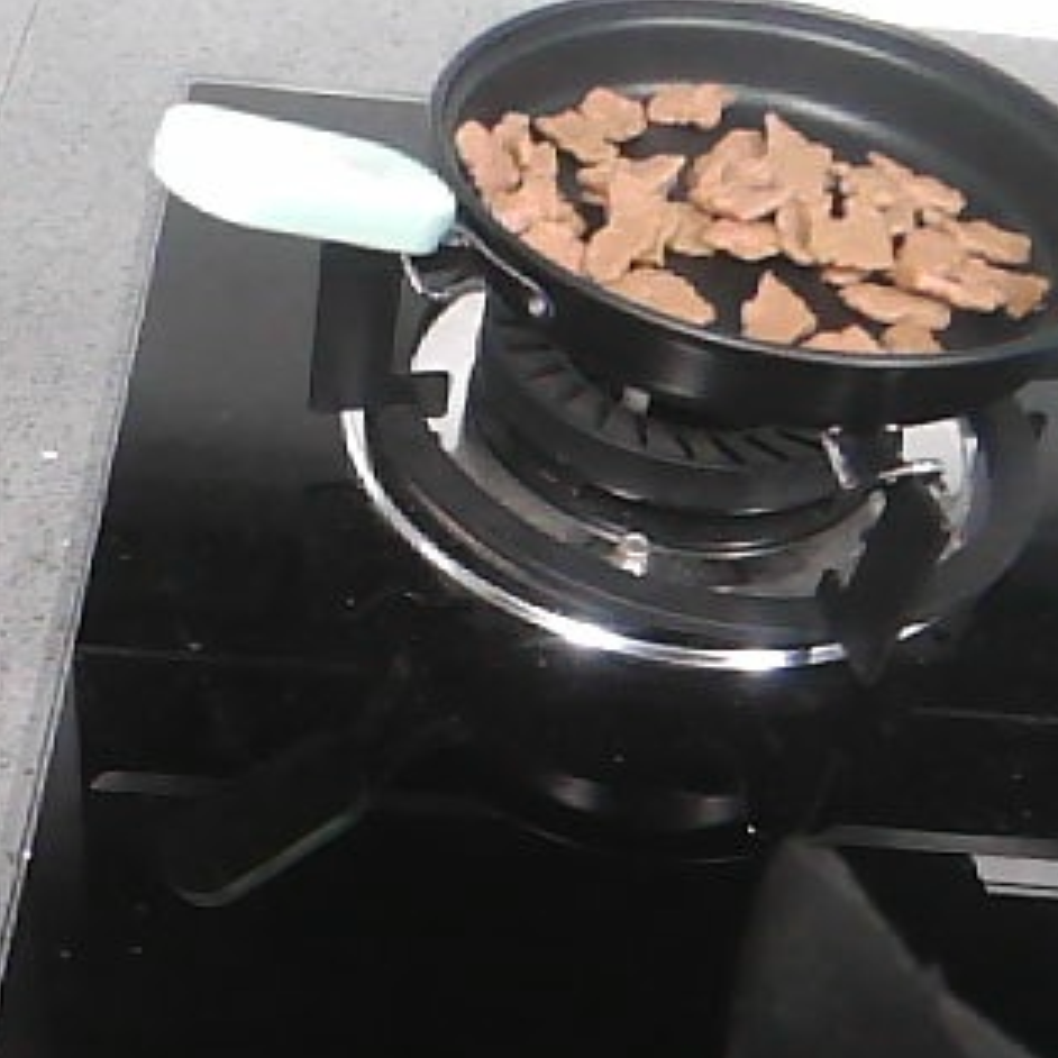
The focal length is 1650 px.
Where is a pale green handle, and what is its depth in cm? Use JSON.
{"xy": [264, 173], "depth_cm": 30.5}
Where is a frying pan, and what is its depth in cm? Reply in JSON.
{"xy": [864, 82], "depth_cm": 43.6}
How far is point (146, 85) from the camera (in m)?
0.570
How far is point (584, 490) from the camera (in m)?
0.402
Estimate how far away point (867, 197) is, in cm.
41.0
